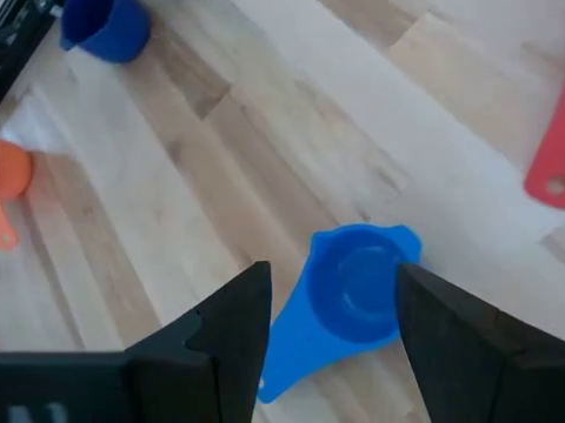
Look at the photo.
distance to the spot at pixel x=384, y=84 minus distance to the spot at pixel x=544, y=39	43 mm.
more remote of the spot at pixel x=516, y=381 and the spot at pixel x=352, y=38	The spot at pixel x=352, y=38.
d(the spot at pixel x=5, y=342, the spot at pixel x=384, y=84)	461 mm.
camera-to-spot at pixel x=336, y=280 distance	232 mm.
the spot at pixel x=516, y=381 to the spot at pixel x=352, y=38 dist	260 mm.
Euclidean the spot at pixel x=336, y=280–the spot at pixel x=544, y=39	182 mm.
lens-to-spot at pixel x=5, y=342 distance	418 mm.
the spot at pixel x=358, y=67 depth value	262 mm.
